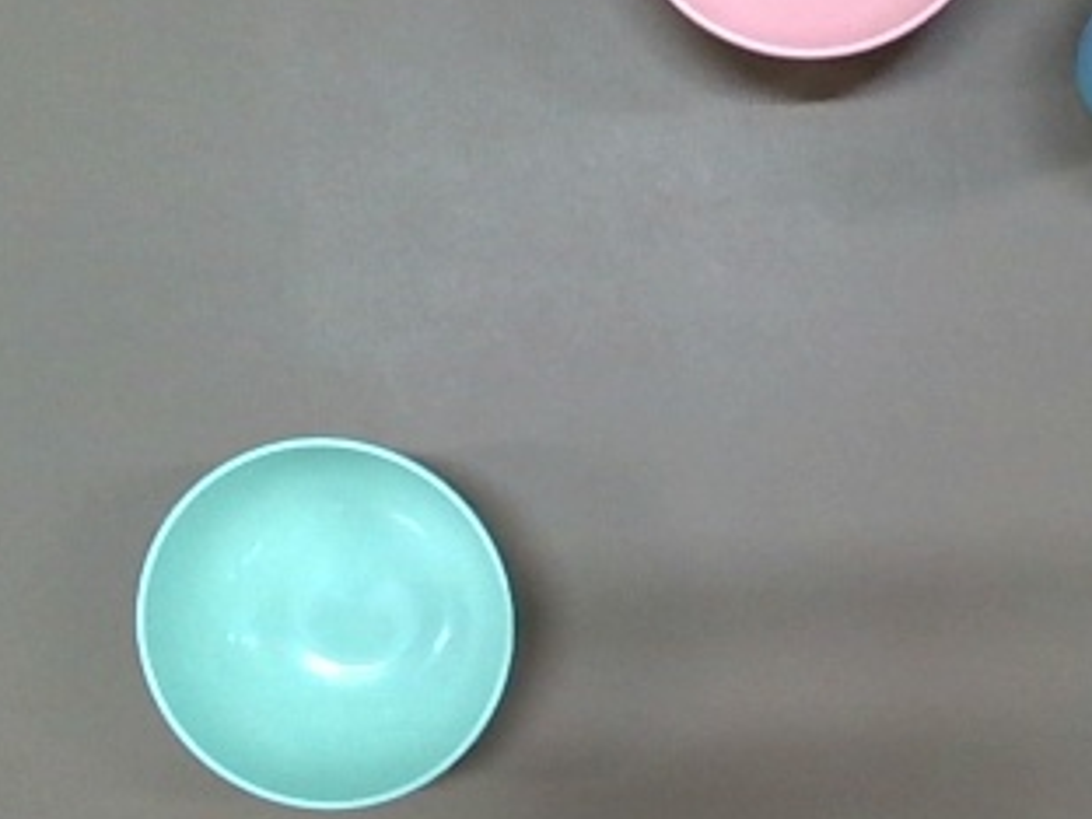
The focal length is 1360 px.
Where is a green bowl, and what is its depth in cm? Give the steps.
Pixel: (323, 607)
Edge pixels: (138, 623), (512, 623)
Span in pixels = 512 - 138 = 374 px
Real span ≈ 13.7 cm
Depth = focal length · real span / span in pixels = 1360 · 13.7 / 374 = 49.8 cm
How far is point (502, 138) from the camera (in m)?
0.515
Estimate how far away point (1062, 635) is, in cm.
53.5
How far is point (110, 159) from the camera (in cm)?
51.7
